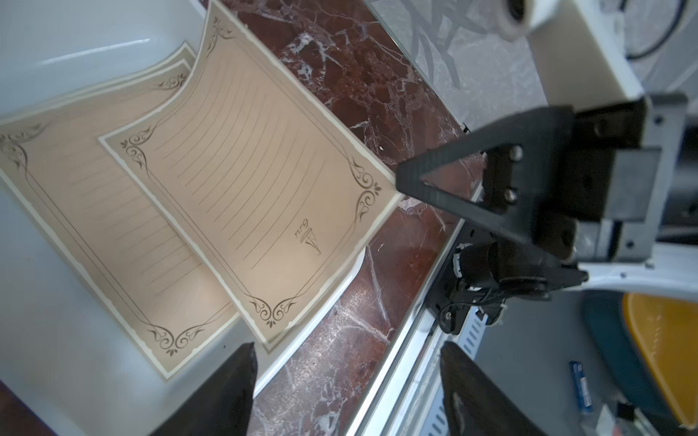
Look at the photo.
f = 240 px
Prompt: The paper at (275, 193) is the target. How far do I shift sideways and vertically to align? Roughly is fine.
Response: Move 66 millimeters to the left and 6 millimeters up.

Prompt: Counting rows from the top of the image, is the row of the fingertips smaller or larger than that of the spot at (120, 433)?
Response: The row number is smaller for the fingertips.

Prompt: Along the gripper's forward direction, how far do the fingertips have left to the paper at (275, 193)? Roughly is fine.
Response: 145 millimeters.

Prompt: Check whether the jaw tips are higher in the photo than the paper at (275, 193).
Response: No.

